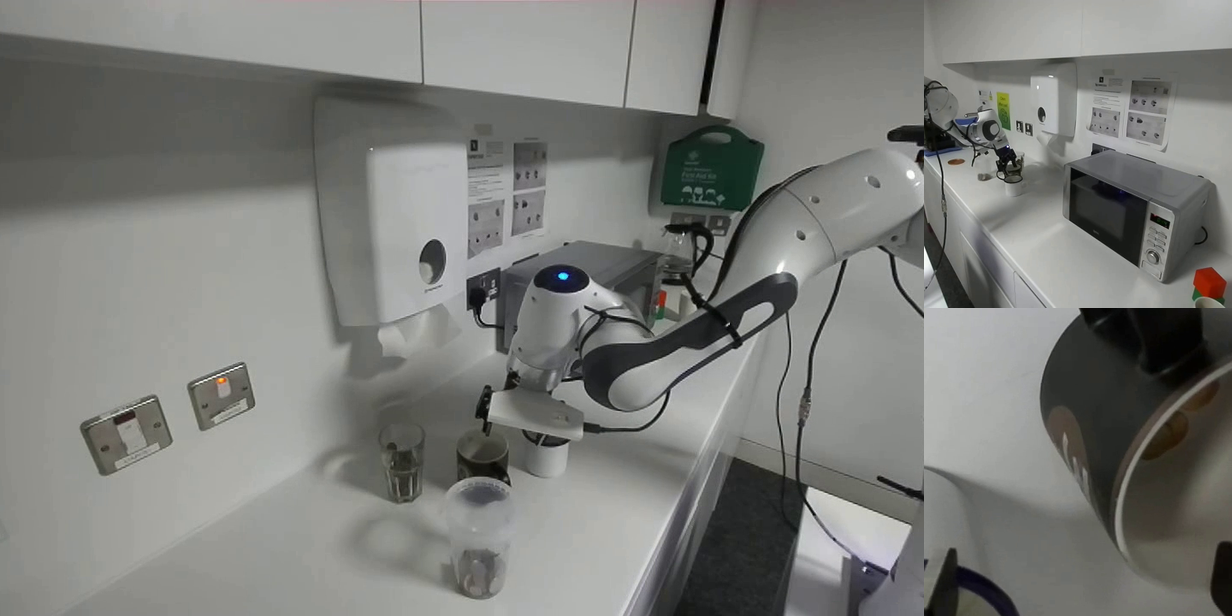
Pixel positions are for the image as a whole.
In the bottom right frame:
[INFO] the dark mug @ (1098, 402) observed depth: 170 millimetres.
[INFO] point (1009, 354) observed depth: 210 millimetres.
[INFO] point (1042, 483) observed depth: 245 millimetres.
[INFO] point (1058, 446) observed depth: 209 millimetres.
